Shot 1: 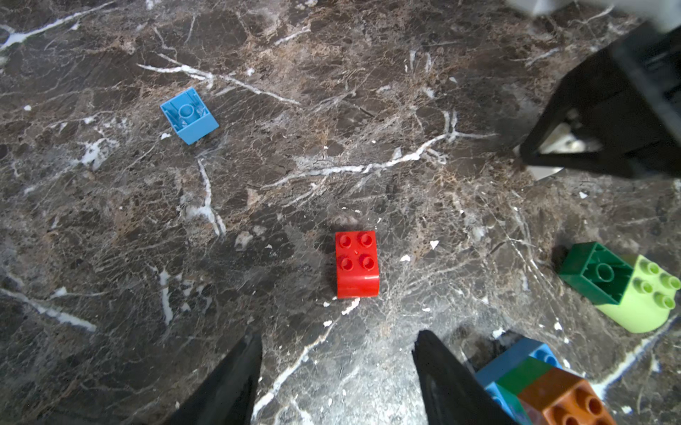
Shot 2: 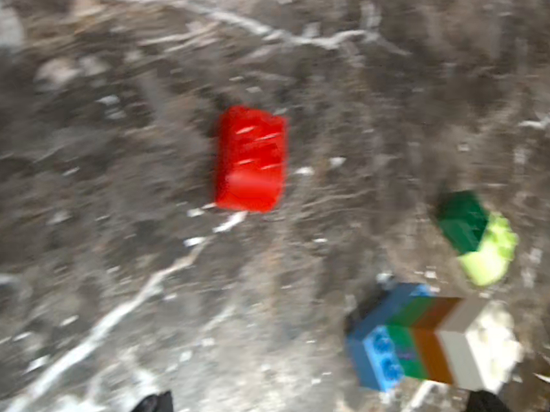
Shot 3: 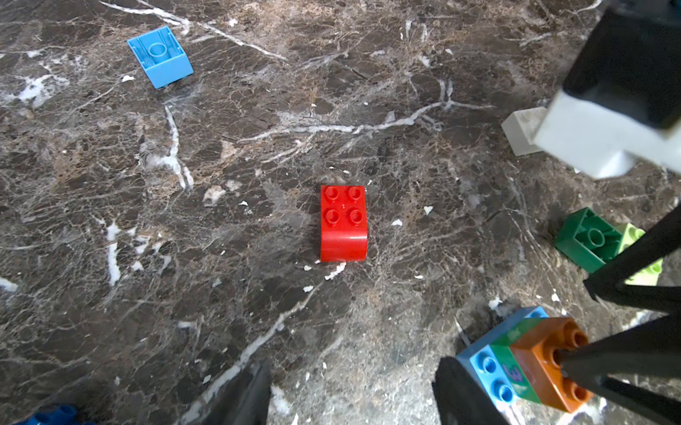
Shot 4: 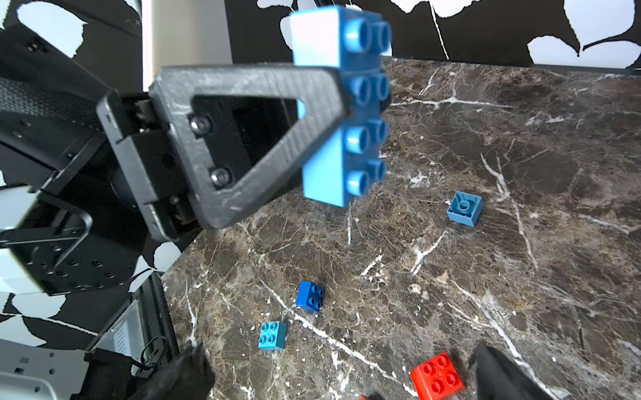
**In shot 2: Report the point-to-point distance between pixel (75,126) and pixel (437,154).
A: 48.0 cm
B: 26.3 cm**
B

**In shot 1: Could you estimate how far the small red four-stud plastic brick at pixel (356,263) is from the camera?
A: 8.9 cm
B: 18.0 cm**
B

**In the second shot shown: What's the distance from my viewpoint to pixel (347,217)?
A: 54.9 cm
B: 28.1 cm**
B

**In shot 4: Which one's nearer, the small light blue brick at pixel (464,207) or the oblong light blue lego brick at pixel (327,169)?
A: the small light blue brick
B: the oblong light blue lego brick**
B

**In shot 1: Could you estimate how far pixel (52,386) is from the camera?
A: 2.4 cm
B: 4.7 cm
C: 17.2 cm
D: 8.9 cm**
C

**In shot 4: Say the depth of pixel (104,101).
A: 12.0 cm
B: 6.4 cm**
A

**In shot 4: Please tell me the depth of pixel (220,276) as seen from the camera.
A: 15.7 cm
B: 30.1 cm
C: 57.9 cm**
C

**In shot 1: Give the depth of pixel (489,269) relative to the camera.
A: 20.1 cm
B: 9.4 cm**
A

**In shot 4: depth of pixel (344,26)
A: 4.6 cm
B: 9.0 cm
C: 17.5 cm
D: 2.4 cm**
B

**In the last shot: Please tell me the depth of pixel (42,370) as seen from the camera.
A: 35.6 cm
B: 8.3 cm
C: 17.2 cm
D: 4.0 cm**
A

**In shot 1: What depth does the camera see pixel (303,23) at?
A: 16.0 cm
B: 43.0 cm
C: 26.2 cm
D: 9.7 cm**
C

